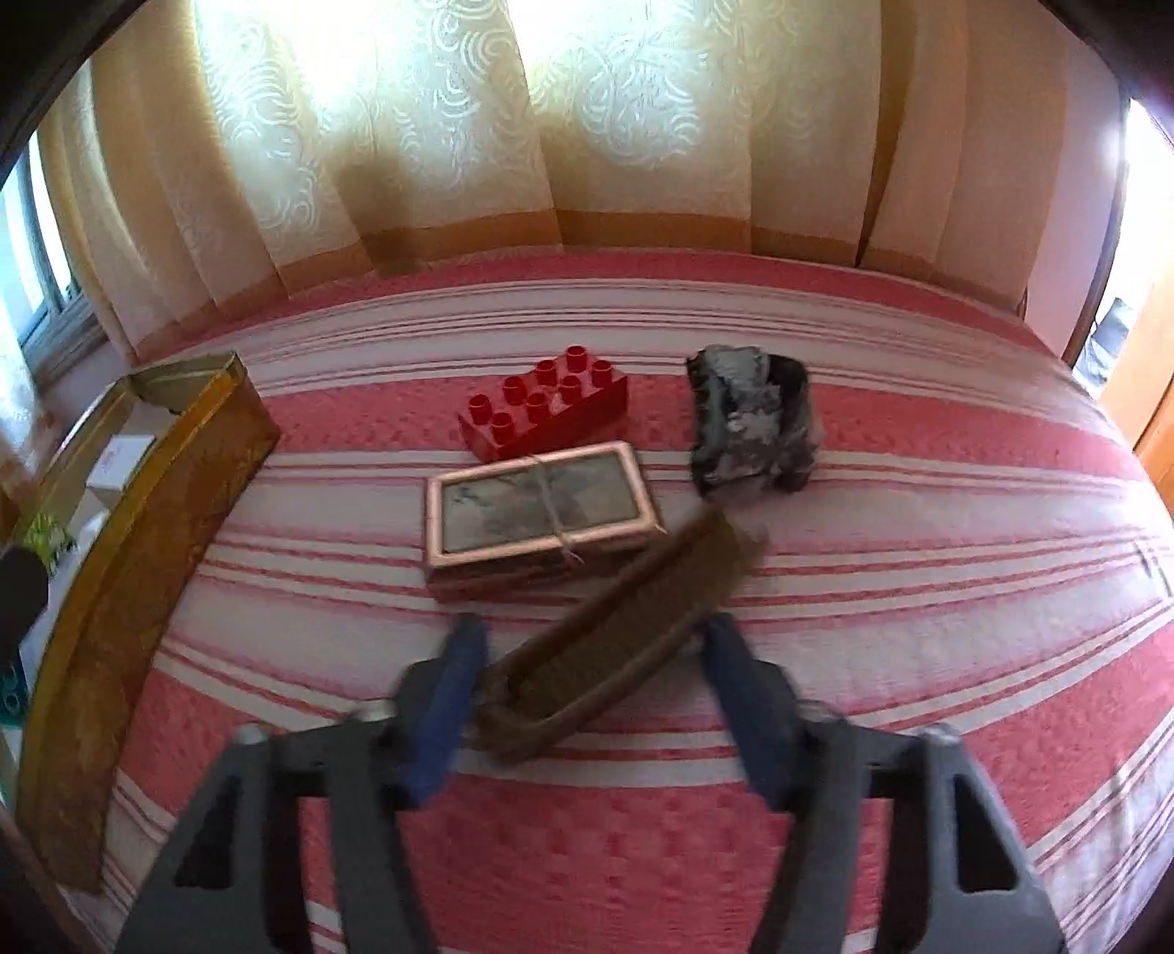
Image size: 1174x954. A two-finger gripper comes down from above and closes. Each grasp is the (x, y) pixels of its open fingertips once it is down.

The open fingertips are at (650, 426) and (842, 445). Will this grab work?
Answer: Yes

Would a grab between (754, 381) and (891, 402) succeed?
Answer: No

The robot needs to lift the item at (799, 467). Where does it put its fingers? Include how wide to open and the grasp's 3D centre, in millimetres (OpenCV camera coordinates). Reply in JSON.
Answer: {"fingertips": [[663, 420], [828, 436]], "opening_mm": 67, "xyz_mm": [60, -30, 164]}

